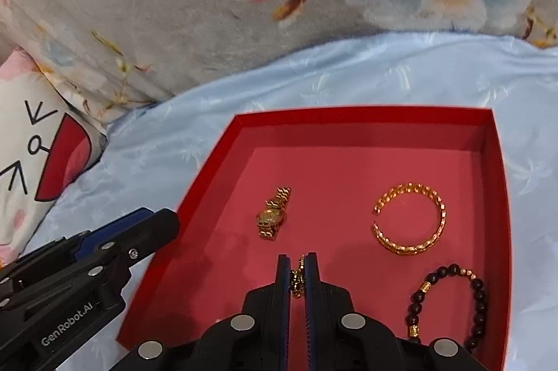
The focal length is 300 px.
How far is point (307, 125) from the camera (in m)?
0.28
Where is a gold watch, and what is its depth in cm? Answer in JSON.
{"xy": [272, 213], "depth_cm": 24.9}
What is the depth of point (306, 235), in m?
0.24
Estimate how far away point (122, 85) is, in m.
0.45
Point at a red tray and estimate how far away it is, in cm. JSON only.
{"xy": [364, 116], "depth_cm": 24.6}
